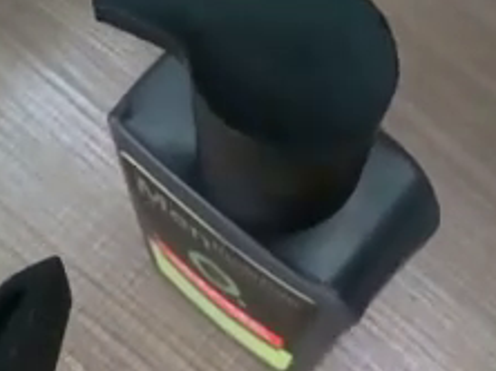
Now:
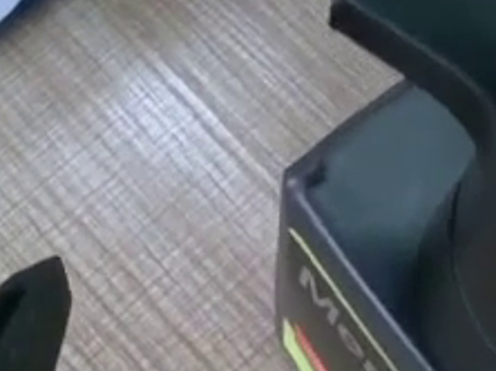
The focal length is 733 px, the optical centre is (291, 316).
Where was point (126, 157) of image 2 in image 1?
[18, 138]
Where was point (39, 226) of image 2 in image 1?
out of view
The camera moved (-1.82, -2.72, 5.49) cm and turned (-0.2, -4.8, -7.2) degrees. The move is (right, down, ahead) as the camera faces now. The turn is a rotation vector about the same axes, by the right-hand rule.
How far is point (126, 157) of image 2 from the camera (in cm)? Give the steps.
In image 1: (18, 138)
Lens distortion: small
With the camera's turn undone = (18, 138) rotated by (0.2, 4.8, 7.2) degrees = (109, 112)
Shift in y = 112 - 157 = -45 px
Pixels from centre = 112 - 316 = -204 px
Depth = (focal length × move down - pixels from centre × move ahead) / shift = (733 × (-2.72) - (-204) × 5.49) / (-45) = (-1993.76 - (-1119.96)) / (-45) = -873.8 / (-45) = 19.4 cm
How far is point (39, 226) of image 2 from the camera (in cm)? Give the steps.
In image 1: out of view, so can't triangulate
Depth ≈ 18.2 cm
